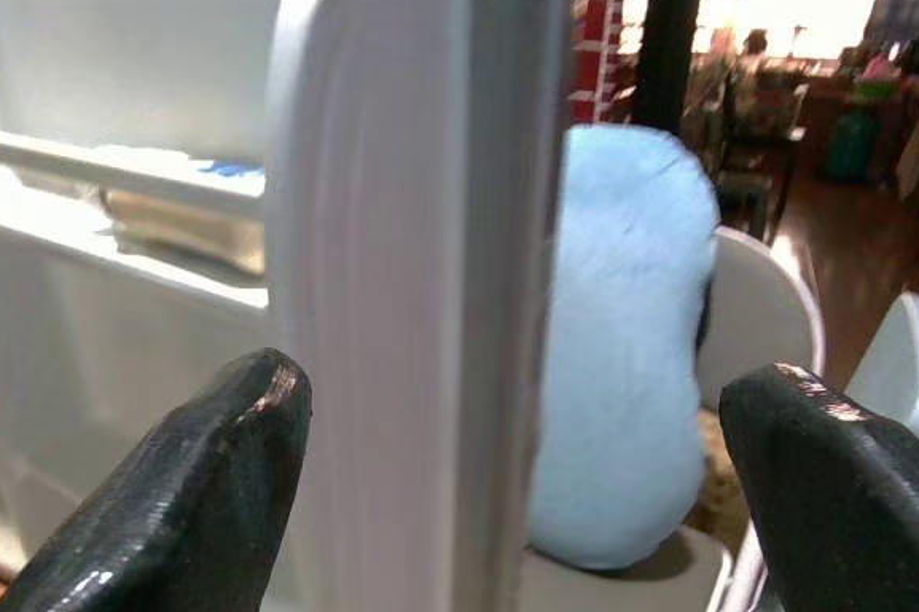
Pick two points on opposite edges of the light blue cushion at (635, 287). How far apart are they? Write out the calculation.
Real span ≈ 42.3 cm
Endpoints: (609, 567), (651, 131)
Span in the image = √((651 − 609)² + (567 − 131)²) = 438 px
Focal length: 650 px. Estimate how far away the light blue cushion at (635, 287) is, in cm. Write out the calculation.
Depth = focal length × real span / span in the image = 650 × 42.3 / 438 = 62.8 cm
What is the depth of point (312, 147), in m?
0.210
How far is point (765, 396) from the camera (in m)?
0.092
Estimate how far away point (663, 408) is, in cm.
59.0
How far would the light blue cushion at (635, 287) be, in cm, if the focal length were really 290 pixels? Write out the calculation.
Depth = focal length × real span / span in the image = 290 × 42.3 / 438 = 28.0 cm
